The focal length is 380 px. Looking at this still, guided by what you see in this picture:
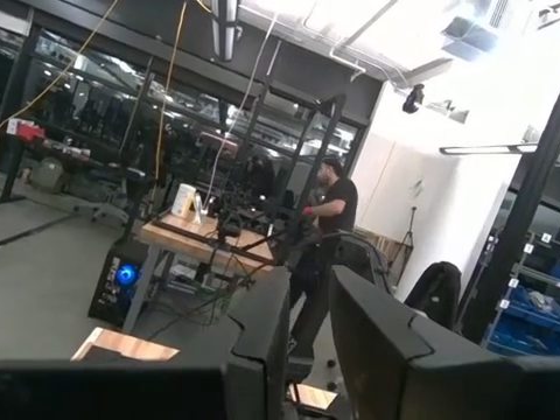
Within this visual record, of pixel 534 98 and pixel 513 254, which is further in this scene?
pixel 534 98

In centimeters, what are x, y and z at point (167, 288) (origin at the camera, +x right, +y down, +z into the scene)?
(-90.4, 63.2, 301.6)

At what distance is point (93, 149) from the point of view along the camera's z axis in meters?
4.548

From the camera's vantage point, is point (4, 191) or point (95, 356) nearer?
point (95, 356)

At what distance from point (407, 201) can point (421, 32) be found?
2.234 meters

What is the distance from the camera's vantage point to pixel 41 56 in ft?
14.666

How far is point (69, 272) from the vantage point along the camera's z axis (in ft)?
9.986

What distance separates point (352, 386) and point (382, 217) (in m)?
5.388

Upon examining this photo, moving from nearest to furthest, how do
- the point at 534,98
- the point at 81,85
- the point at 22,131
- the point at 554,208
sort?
the point at 534,98, the point at 22,131, the point at 81,85, the point at 554,208

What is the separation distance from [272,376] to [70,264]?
363.6 cm

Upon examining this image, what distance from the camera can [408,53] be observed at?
4308 millimetres

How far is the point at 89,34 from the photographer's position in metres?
4.492

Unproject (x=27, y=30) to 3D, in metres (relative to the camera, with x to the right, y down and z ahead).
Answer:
(-2.989, -2.118, 4.421)

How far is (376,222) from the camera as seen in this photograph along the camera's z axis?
5291 mm

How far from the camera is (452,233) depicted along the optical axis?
4.656 meters

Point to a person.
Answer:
[340,203]

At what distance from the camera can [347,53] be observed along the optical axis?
192.58 inches

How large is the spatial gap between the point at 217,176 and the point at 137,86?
1.473 m
